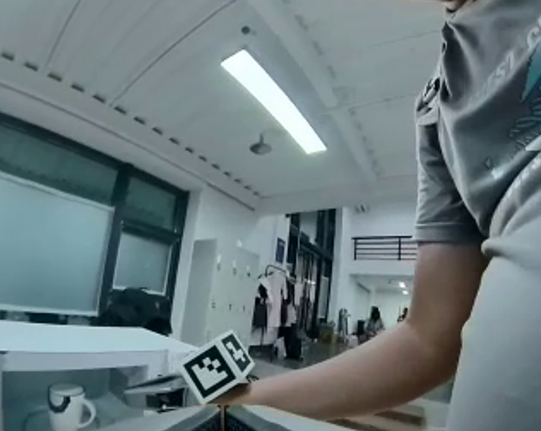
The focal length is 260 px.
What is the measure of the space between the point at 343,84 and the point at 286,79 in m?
0.447

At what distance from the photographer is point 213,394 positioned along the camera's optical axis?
275mm

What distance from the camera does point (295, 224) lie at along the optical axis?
5.484 meters

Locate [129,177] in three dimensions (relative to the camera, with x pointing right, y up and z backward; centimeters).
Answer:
(-173.9, 55.1, -300.9)

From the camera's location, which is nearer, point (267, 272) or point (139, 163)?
point (139, 163)

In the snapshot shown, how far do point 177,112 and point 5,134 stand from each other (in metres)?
1.811

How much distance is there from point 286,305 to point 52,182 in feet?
13.279

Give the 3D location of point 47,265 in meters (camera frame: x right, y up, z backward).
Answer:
(-2.301, -0.415, -2.054)

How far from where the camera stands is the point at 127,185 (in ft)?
9.784

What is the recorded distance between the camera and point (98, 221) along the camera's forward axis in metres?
2.633

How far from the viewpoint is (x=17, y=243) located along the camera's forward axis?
1.832 metres

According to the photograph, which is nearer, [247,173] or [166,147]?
[166,147]

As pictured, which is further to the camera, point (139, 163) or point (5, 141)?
point (139, 163)

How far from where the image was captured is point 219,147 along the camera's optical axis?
10.598 ft

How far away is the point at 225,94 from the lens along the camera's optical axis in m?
2.341

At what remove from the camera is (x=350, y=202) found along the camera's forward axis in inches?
146.73

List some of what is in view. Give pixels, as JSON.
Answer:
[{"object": "cup", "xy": [67, 409]}]

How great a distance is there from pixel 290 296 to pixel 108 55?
431.6 centimetres
